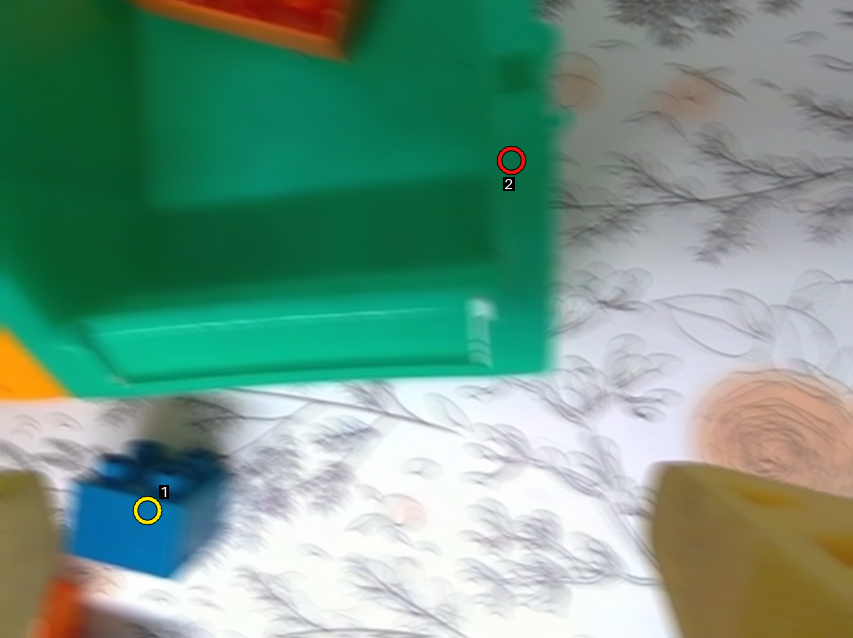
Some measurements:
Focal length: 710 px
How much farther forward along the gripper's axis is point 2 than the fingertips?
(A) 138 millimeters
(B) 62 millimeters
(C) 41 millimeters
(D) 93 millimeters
(C) 41 millimeters
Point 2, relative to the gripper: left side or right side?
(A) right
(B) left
(A) right
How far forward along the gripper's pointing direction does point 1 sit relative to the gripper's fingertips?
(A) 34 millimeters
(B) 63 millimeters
(B) 63 millimeters
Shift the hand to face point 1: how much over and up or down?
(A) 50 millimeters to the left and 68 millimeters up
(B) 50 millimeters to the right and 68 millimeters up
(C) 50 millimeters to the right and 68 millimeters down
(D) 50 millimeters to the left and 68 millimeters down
(D) 50 millimeters to the left and 68 millimeters down
